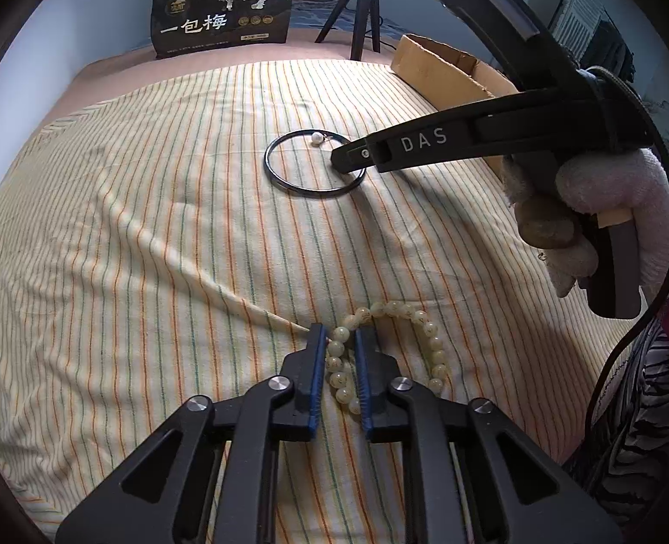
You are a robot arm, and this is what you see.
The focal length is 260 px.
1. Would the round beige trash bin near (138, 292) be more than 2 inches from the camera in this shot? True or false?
I don't see the round beige trash bin anywhere in the frame.
2. Give me the depth of the striped cloth near (165, 235). (Unit: inches)
About 5.0 inches.
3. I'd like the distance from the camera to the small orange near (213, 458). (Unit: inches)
I'd need a view that shows the small orange, and this one doesn't.
